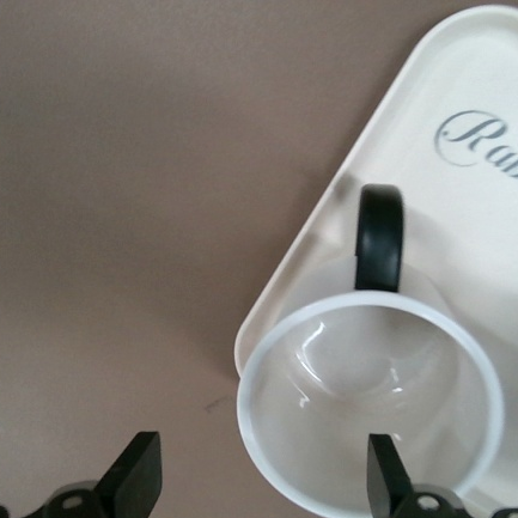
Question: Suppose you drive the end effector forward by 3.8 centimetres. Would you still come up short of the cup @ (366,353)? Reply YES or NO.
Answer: YES

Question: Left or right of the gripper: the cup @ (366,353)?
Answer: right

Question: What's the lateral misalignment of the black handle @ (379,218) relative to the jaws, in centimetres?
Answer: right: 4.0 centimetres

